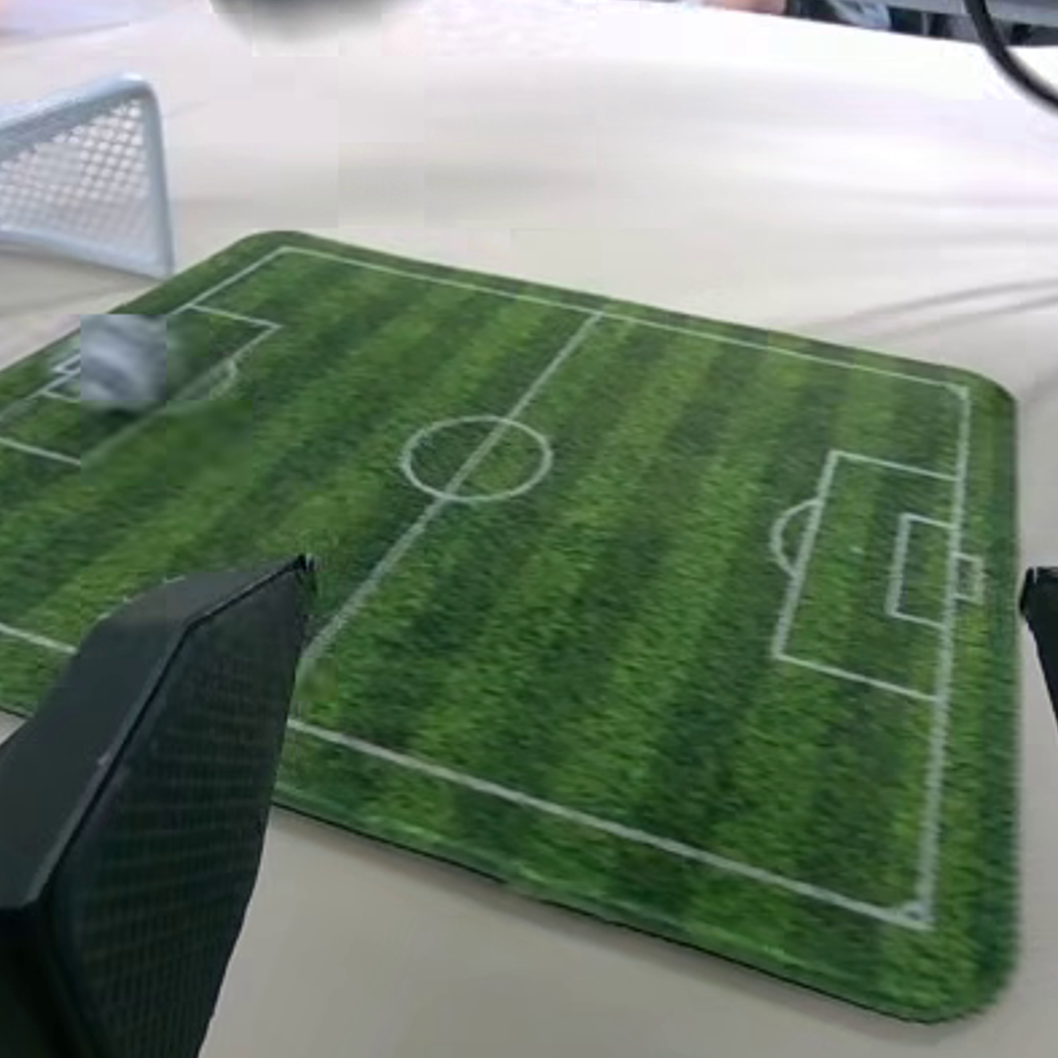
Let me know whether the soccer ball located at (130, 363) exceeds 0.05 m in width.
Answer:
no
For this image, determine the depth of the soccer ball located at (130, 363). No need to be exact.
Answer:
Relative to the camera, the soccer ball located at (130, 363) sits at a depth of 24 cm.
